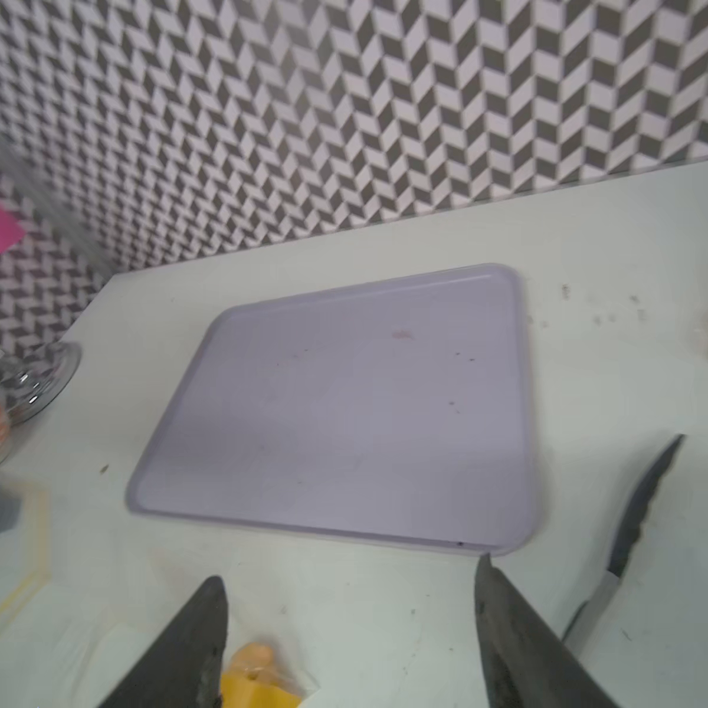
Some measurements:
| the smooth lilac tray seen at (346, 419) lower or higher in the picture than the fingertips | higher |
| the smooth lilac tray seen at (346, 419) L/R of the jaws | right |
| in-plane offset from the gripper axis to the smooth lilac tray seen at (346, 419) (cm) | right 3 and down 11 |
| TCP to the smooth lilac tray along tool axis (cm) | 24 |
